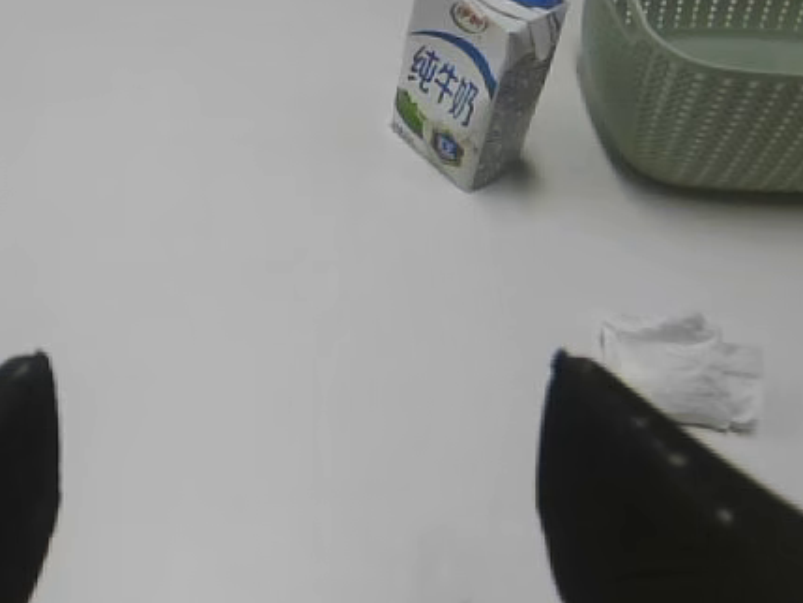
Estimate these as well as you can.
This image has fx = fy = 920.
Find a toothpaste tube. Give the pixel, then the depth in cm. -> This image doesn't seem to have a toothpaste tube in it.
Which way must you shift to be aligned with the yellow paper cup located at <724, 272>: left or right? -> I don't see the yellow paper cup anywhere in the frame.
